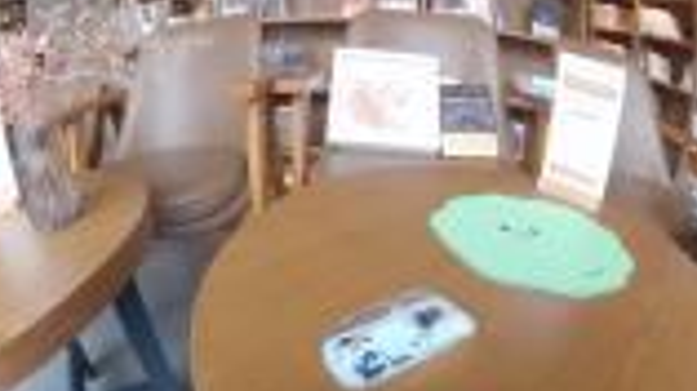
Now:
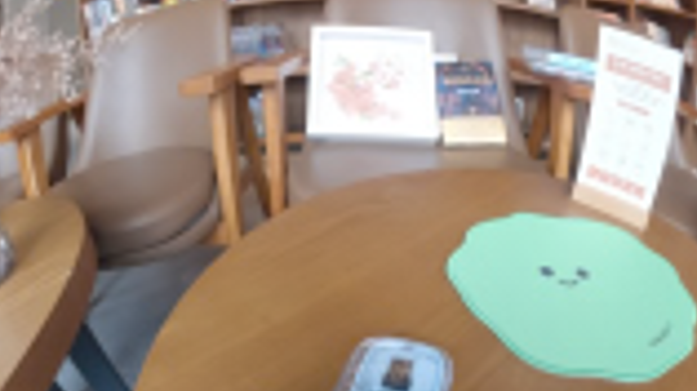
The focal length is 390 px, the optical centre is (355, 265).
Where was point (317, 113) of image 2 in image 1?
[335, 123]
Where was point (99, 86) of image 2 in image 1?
[140, 86]
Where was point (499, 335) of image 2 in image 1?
[463, 258]
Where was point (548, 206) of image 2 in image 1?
[516, 191]
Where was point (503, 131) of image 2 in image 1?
[496, 146]
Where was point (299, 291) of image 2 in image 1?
[325, 228]
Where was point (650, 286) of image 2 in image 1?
[591, 245]
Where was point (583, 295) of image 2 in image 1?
[532, 244]
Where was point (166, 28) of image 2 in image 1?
[204, 37]
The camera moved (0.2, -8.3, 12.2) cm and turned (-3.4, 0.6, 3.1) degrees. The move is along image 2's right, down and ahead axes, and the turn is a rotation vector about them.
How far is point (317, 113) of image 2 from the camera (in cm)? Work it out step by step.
In image 1: (335, 123)
Lens distortion: too large to triangulate
Estimated depth ≈ 82.2 cm
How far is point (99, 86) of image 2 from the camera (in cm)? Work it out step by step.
In image 1: (140, 86)
Lens distortion: too large to triangulate
Estimated depth ≈ 84.1 cm
